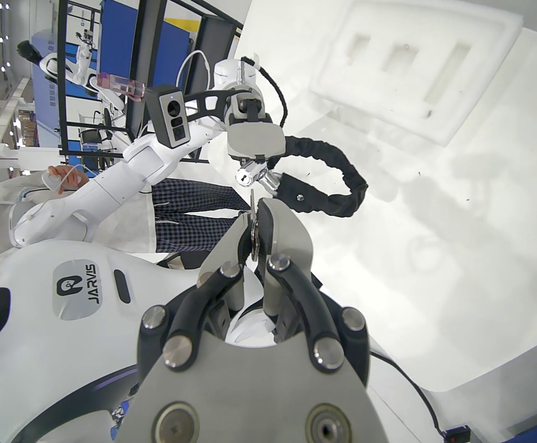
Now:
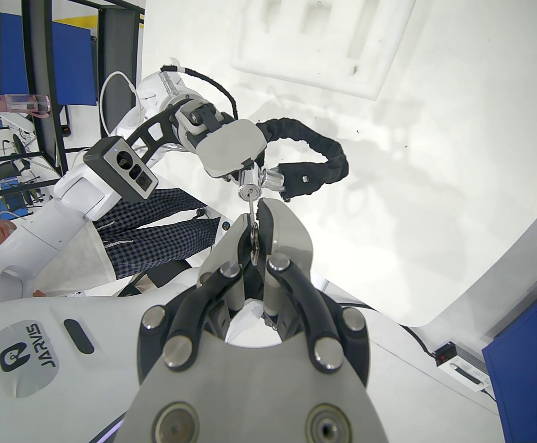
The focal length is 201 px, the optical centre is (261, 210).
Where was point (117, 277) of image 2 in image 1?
[157, 250]
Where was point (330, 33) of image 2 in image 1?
[411, 75]
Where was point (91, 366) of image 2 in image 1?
[125, 313]
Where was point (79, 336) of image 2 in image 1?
[122, 286]
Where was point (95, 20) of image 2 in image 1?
[196, 25]
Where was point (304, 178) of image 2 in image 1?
moved
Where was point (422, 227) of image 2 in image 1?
[466, 287]
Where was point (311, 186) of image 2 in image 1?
moved
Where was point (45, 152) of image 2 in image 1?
[130, 130]
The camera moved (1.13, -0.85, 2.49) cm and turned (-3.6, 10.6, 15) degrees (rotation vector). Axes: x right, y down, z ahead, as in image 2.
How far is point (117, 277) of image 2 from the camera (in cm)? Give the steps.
In image 1: (157, 250)
Lens distortion: small
With the camera's turn undone = (157, 250) rotated by (3.6, -10.6, -15) degrees = (121, 274)
Disparity in x = 121 - 117 = 4 px, too small to triangulate
Depth by eye ≈ 80.3 cm
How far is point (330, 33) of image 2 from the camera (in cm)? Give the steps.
In image 1: (411, 75)
Lens distortion: too large to triangulate
Depth by eye ≈ 32.5 cm
